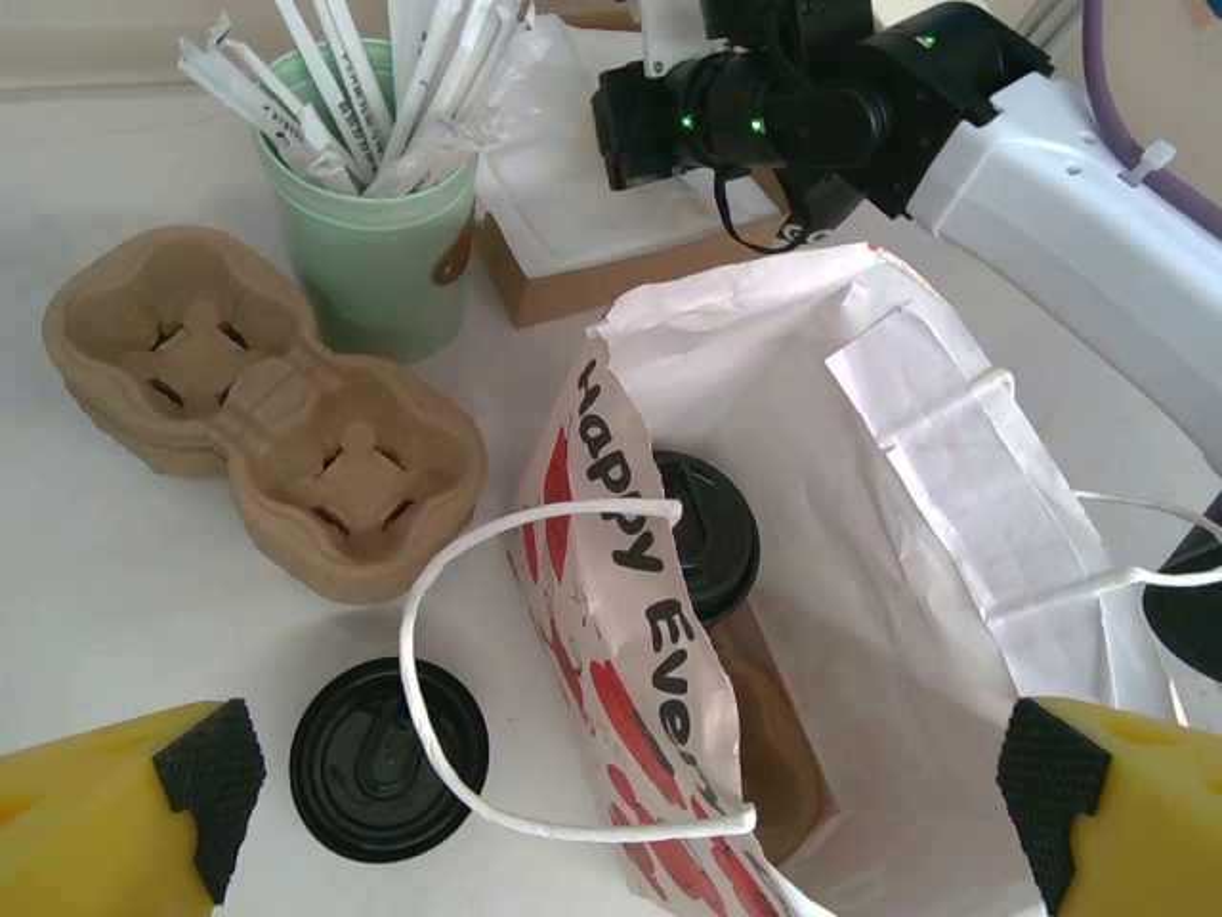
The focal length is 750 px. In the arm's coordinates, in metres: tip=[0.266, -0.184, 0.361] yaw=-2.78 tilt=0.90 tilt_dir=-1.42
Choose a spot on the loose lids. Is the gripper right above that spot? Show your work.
Loose lids: at (384, 759)
Spot straight below the gripper: (472, 784)
Offset right in the picture ≈ -0.042 m
Offset up in the picture ≈ 0.011 m
Picture right, in the arm's axes = (cos(yaw), sin(yaw)) = (cos(-2.78), sin(-2.78)) = (-0.935, -0.354)
Picture up, in the arm's axes = (-sin(yaw), cos(yaw)) = (0.354, -0.935)
Move = offset right × picture right + offset up × picture up = -0.042 × (-0.935, -0.354) + 0.011 × (0.354, -0.935) = (0.043, 0.005) m
New position = tip + move = (0.266, -0.184) + (0.043, 0.005) = (0.309, -0.179) m
Distance to move = √(0.043² + 0.005²) = 0.043 m
Lined up (within 0.02 m)? 0.043 ≥ 0.02, so no
